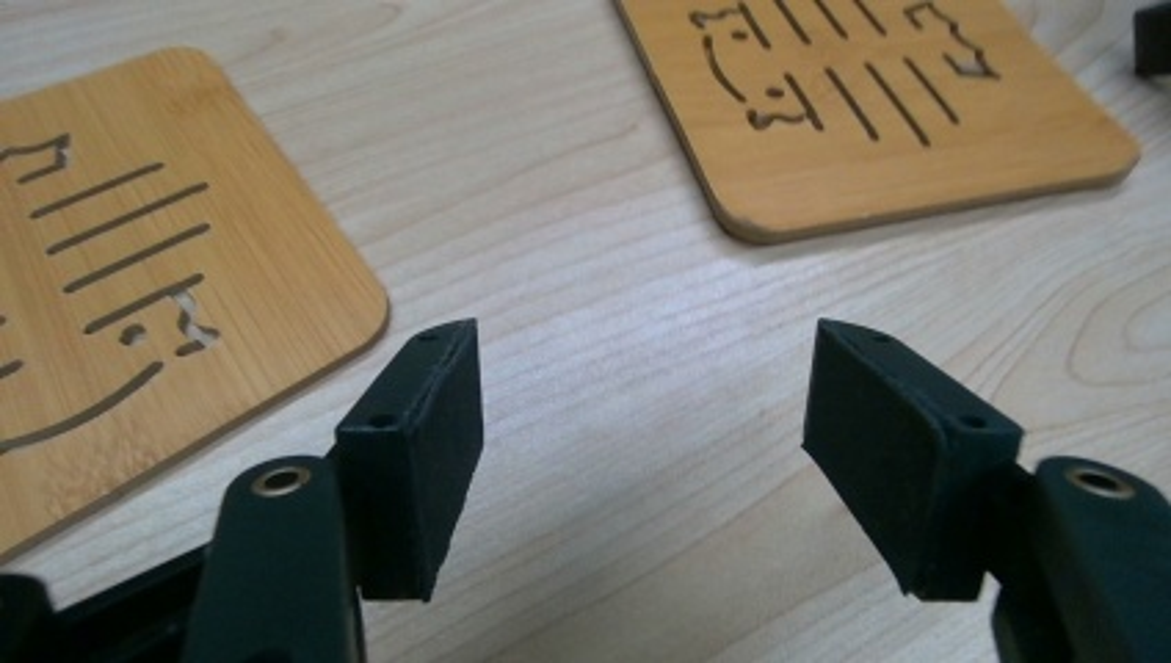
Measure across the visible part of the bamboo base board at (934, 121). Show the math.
True size ~ 14.3 cm
Edge pixels: (675, 121), (1114, 121)
Size in the image = 1114 - 675 = 439 px
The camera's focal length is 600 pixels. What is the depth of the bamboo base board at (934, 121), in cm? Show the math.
Distance from the camera = focal length * true size / size in the image = 600 * 14.3 / 439 = 19.5 cm
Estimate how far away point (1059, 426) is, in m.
0.146
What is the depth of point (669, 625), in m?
0.120
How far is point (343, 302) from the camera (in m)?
0.152
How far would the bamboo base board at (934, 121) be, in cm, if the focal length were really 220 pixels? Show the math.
Distance from the camera = focal length * true size / size in the image = 220 * 14.3 / 439 = 7.2 cm
